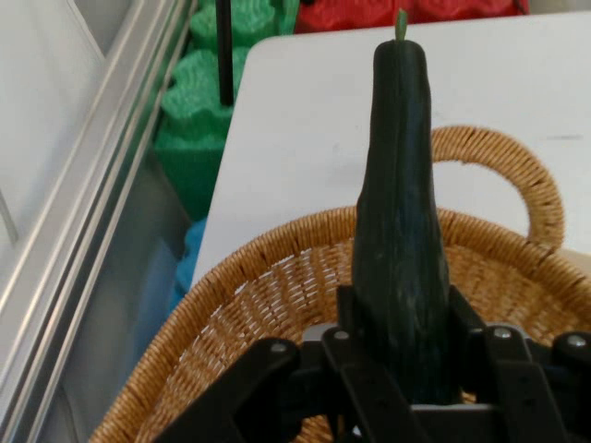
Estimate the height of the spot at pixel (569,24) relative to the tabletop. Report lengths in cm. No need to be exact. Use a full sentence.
Measured up from the tabletop, the spot at pixel (569,24) is at 0 centimetres.
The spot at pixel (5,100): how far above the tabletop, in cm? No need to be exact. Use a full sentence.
Measured up from the tabletop, the spot at pixel (5,100) is at 8 centimetres.
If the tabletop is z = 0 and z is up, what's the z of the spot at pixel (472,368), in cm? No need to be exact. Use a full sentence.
Measured up from the tabletop, the spot at pixel (472,368) is at 22 centimetres.
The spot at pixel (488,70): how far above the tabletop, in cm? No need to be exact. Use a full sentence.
Relative to the tabletop, the height of the spot at pixel (488,70) is 0 centimetres.
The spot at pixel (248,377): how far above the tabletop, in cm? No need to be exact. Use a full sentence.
Relative to the tabletop, the height of the spot at pixel (248,377) is 26 centimetres.
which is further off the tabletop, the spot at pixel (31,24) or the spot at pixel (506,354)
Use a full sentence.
The one that's higher is the spot at pixel (506,354).
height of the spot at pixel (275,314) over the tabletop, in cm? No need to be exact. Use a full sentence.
Relative to the tabletop, the height of the spot at pixel (275,314) is 6 centimetres.
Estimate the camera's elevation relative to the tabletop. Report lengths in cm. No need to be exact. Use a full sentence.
The lens's height over the tabletop is 37 centimetres.
